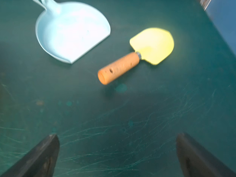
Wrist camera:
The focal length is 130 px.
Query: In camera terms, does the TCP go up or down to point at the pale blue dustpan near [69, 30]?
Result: Up.
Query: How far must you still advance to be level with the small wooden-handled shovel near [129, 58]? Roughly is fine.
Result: 16 cm.
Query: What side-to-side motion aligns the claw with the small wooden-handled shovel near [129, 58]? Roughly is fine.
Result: Right 3 cm.
